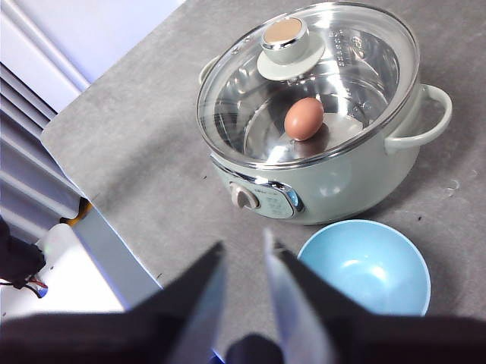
30 cm forward along the gripper axis — would that still leave it short of the knob at pixel (x=241, y=197)?
Answer:
No.
Looking at the gripper, is the bowl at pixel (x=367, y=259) off to its left or its right?
Answer:
Right.
how far do my fingers have to go to hit the lid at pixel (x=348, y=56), each way
Answer:
Right 12.1 cm; up 6.3 cm; forward 32.9 cm.
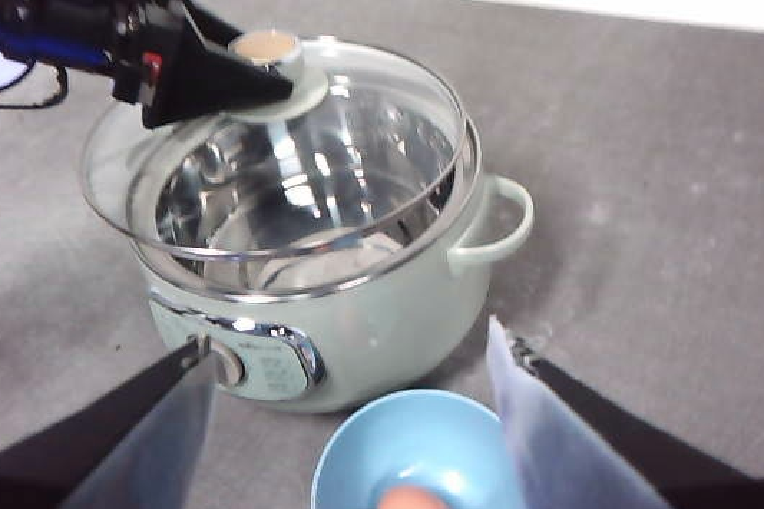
18 cm forward along the gripper axis — would that still leave it short of the lid?
Answer:
Yes.
Looking at the gripper, is the bowl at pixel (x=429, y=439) off to its left or its right?
Answer:
Right.
how far do my fingers have to go to hit the egg, each way
Answer:
Right 2.8 cm; down 20.0 cm; forward 15.9 cm.
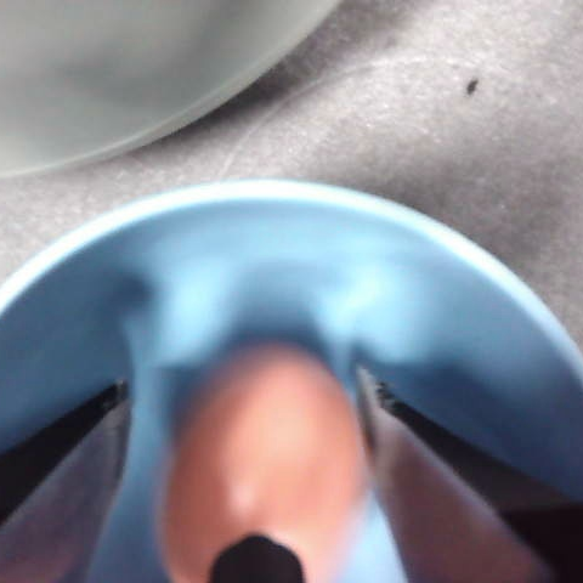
how far do my fingers have to go to hit the brown egg, each way
Answer:
Right 0.4 cm; down 0.0 cm; back 2.4 cm.
